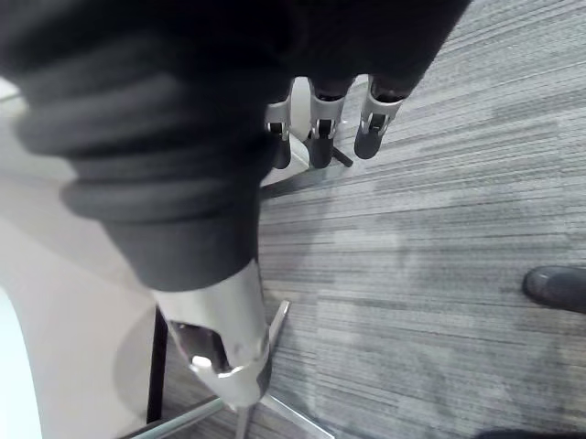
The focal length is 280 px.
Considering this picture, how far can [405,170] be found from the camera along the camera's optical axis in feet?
2.02

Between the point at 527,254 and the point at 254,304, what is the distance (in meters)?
0.59

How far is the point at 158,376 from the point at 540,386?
3.408ft

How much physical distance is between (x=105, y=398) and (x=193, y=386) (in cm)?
25.2

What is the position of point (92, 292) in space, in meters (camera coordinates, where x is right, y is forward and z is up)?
(-0.587, 0.835, -0.192)

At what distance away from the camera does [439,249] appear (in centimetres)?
55.3

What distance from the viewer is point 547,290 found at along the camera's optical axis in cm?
43.8

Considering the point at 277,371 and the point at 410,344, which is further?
the point at 277,371

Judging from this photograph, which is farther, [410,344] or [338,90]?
[410,344]

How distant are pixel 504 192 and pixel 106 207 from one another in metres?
0.64

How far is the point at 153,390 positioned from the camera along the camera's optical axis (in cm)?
94.8

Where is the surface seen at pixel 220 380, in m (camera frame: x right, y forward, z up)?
(-0.020, 0.083, -0.046)

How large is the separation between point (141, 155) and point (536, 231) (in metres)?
0.62

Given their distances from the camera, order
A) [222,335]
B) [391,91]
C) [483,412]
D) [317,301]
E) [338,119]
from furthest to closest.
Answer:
[317,301], [483,412], [338,119], [391,91], [222,335]

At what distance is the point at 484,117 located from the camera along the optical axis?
21.42 inches

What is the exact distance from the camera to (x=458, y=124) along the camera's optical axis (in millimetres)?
570

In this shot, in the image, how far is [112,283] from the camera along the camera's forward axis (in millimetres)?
882

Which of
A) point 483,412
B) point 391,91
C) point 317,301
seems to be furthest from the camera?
point 317,301

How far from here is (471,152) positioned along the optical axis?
54.9 centimetres

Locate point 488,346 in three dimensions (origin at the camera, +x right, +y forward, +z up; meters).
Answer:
(0.357, 0.486, -0.207)

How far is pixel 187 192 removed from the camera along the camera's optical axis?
0.150ft

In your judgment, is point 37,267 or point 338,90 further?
point 37,267

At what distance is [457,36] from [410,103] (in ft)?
0.53
